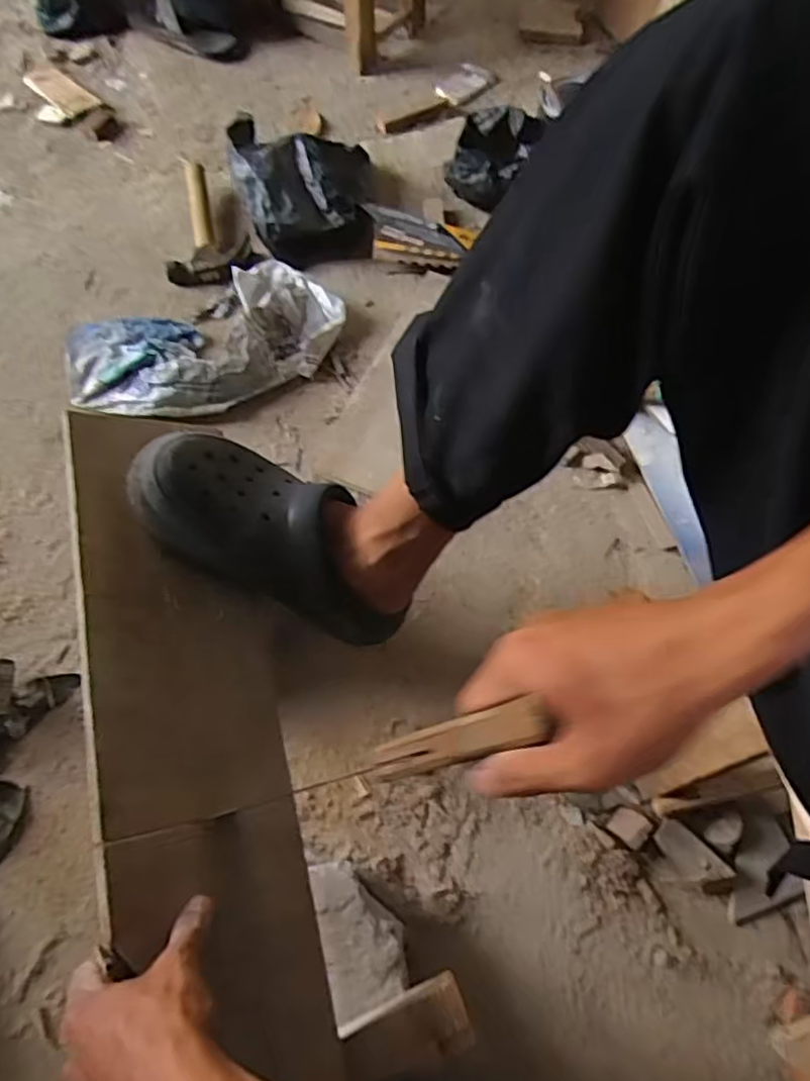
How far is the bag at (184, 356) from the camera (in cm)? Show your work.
Edges: (70, 404), (343, 301)
Real size ≈ 38.5 cm
Size in pixels = sqrt((343 - 70)^2 + (404 - 301)^2) = 292 px
Focal length ≈ 660 px
Distance from the camera = focal length * real size / size in pixels = 660 * 38.5 / 292 = 87.0 cm
